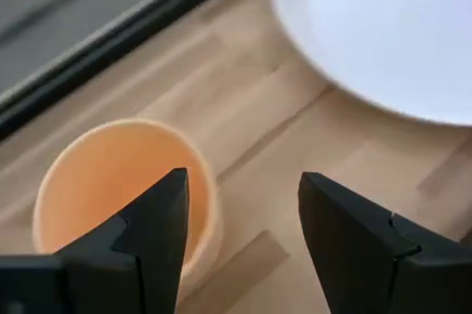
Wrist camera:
* **depth at the orange cup at (118, 158):** 0.192 meters.
* **lateral correction for the plate at (415, 3):** Right.
* **Image vertical correction to aim the jaws at the plate at (415, 3):** Up.
* **lateral correction for the orange cup at (118, 158):** Left.
